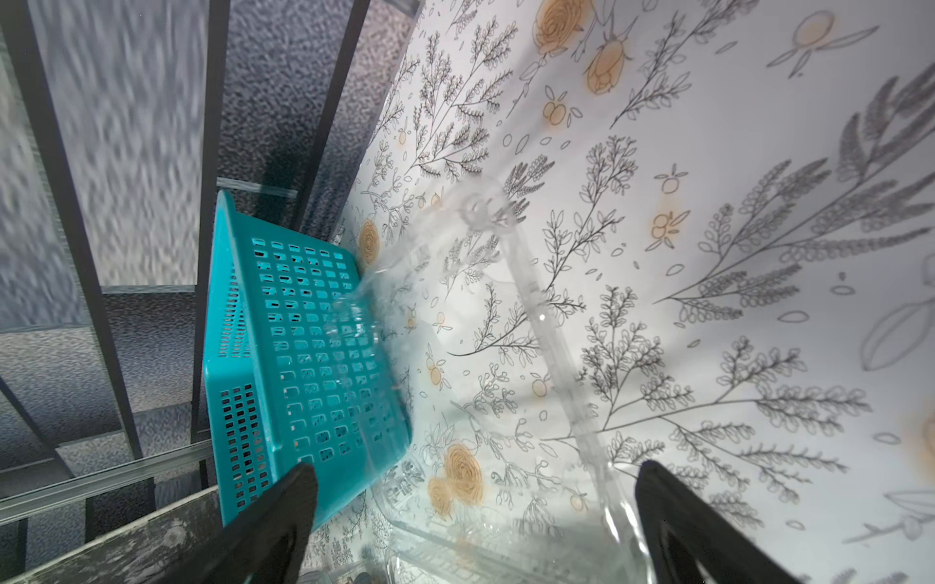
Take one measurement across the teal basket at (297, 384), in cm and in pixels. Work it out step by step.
Actual size: about 20.7 cm
Opposite edges: (284, 228), (322, 524)
Apparent size = sqrt((322 - 284)^2 + (524 - 228)^2) = 298 px
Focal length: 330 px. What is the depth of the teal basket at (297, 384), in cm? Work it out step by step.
Distance = focal length * actual size / apparent size = 330 * 20.7 / 298 = 22.9 cm
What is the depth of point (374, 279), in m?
0.30
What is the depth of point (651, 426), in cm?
13.8
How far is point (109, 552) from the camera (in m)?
0.45
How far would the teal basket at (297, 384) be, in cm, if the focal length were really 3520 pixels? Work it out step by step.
Distance = focal length * actual size / apparent size = 3520 * 20.7 / 298 = 244.5 cm
